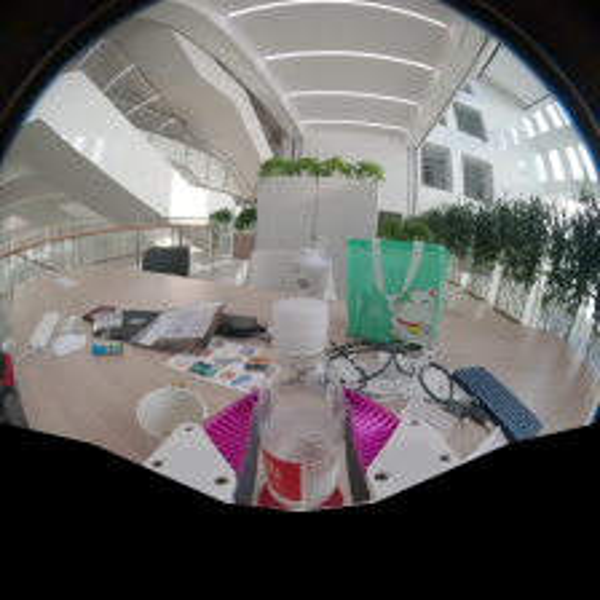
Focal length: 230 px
> If I'm looking through this camera, how far away is pixel (x=360, y=191) in metres?
Roughly 2.42 m.
> If I'm looking through this camera, how far away is pixel (x=467, y=293) in metres?
Roughly 2.64 m.
> If I'm looking through this camera, how far away is pixel (x=403, y=320) in metres?
Roughly 0.50 m.
> If I'm looking through this camera, how far away is pixel (x=266, y=191) in metres?
Roughly 2.64 m.
